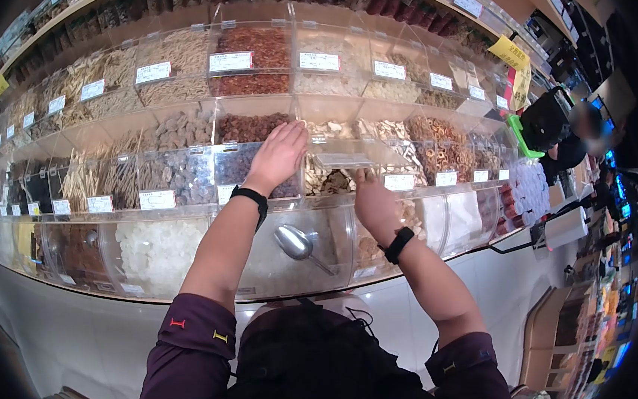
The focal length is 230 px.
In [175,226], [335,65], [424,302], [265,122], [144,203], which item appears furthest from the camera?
[175,226]

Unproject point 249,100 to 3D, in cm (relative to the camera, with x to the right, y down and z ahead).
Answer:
(-17.5, -24.7, 52.5)

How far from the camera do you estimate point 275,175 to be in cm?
43.4

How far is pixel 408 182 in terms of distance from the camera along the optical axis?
1.871 ft

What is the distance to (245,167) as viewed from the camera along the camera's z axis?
515 mm

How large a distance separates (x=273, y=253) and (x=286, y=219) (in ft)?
0.448

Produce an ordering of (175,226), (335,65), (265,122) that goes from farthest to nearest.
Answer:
1. (175,226)
2. (265,122)
3. (335,65)

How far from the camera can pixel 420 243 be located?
362 millimetres

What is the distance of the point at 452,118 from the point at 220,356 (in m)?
1.002

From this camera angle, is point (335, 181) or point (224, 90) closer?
point (224, 90)

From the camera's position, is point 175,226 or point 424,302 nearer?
point 424,302

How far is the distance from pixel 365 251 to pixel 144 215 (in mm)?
736

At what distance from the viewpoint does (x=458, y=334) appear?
0.262 metres

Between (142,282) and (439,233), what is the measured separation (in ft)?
3.700

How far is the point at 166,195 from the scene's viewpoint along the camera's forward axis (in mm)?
418

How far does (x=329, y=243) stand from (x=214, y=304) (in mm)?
643

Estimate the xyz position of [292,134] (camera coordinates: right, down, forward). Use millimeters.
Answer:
(-52, -129, 444)

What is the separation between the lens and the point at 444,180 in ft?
2.006

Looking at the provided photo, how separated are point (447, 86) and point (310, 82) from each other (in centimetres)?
41.3

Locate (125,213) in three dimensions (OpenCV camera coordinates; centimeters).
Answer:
(-52.1, 4.7, 45.9)

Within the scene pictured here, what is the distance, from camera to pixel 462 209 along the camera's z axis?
101.6 cm

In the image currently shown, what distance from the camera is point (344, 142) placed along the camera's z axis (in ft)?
2.038
